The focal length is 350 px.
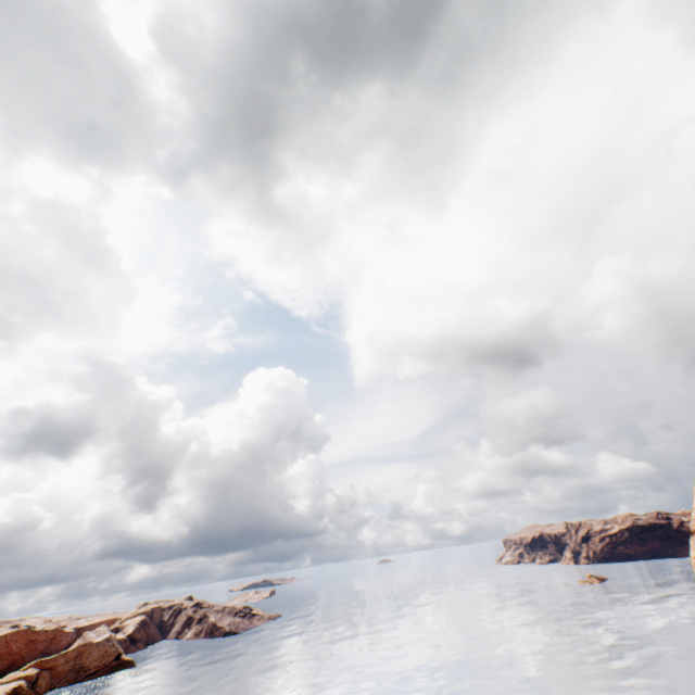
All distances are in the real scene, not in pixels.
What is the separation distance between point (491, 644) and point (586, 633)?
1692 cm

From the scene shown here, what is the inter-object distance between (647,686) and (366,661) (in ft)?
144

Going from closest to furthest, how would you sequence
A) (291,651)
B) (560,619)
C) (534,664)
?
1. (534,664)
2. (560,619)
3. (291,651)

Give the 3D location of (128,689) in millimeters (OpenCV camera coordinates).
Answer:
(-44117, 68858, 70062)

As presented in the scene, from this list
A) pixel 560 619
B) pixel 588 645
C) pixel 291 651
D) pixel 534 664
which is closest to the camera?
pixel 534 664

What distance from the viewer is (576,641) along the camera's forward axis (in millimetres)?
59656

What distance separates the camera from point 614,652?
174 feet

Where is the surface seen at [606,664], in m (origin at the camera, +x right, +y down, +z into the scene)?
(36.85, 45.03, 49.44)

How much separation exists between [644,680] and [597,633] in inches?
862

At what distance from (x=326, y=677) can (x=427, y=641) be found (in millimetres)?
23355

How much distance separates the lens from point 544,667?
2023 inches

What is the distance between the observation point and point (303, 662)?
229 ft

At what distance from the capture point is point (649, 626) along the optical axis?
61594 millimetres

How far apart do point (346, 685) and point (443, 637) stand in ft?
89.2

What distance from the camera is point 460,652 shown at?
206 ft

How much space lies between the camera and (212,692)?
61.4 meters

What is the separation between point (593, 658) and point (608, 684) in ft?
32.4

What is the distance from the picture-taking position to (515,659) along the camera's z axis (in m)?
55.7

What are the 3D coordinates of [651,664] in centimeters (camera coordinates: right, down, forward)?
(4138, 4316, 4738)

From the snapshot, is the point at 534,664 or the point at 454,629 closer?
the point at 534,664

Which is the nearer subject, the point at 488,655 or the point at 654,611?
the point at 488,655

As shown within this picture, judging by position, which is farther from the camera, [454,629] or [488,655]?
[454,629]

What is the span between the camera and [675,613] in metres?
66.4
